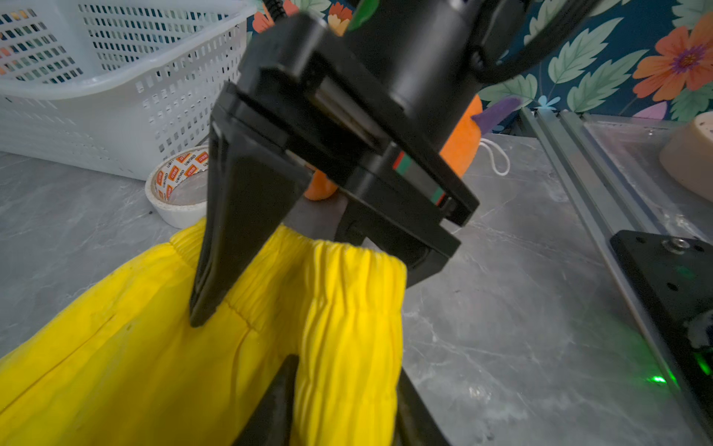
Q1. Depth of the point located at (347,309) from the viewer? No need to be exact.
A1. 7 cm

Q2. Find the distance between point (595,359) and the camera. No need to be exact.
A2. 16 cm

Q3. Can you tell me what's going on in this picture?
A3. Black robot grippers are at a piece of bright yellow ribbed fabric over a grey marbled surface, with a white basket, a roll of tape and a floral backdrop behind.

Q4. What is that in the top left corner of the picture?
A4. A white plastic basket with holes

